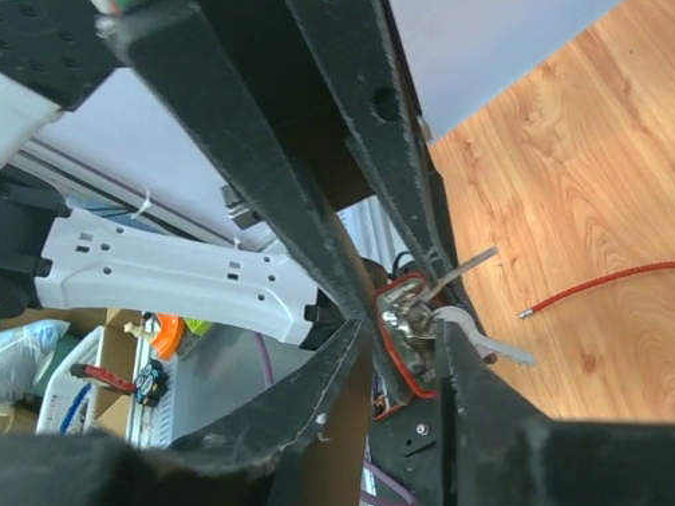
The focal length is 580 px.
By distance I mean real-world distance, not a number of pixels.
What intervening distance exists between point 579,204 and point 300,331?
0.904ft

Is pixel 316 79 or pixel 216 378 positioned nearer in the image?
pixel 316 79

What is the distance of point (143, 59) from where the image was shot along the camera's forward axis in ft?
0.459

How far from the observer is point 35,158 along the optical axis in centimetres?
71.9

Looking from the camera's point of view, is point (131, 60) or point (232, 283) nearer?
point (131, 60)

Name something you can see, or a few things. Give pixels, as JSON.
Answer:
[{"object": "key", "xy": [493, 343]}]

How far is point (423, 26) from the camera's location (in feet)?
2.105

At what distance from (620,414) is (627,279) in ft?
0.363

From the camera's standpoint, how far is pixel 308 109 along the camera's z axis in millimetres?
173

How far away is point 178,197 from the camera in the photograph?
811 millimetres

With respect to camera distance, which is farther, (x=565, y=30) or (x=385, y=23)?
(x=565, y=30)

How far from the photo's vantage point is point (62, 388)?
51.70 inches

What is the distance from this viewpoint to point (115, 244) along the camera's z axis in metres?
0.441

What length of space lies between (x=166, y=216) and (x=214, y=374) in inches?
8.83

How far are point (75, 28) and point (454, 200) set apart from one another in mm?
453

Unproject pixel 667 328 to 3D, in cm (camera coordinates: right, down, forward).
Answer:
(24.9, 5.7, 40.1)

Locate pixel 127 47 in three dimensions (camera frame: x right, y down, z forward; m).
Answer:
(-0.047, -0.047, 0.138)

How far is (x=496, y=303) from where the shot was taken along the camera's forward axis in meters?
0.528
